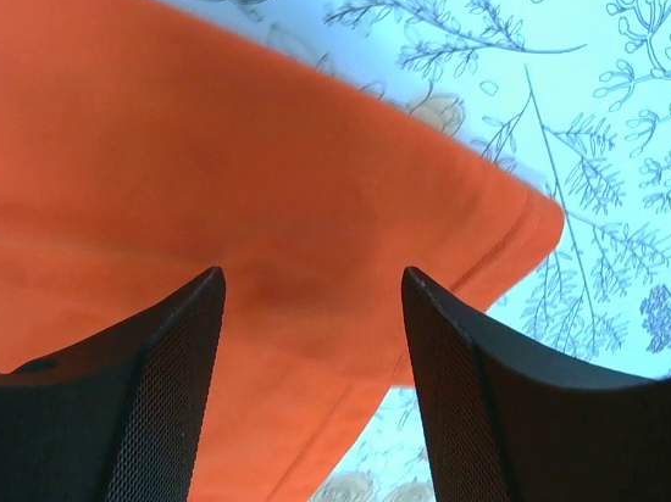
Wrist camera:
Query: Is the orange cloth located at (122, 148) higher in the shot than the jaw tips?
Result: yes
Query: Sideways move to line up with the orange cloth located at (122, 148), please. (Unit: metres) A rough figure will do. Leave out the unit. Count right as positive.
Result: -0.06
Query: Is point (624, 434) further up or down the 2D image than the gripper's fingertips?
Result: down
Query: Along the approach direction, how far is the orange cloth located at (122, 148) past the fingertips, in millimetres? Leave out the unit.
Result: 25
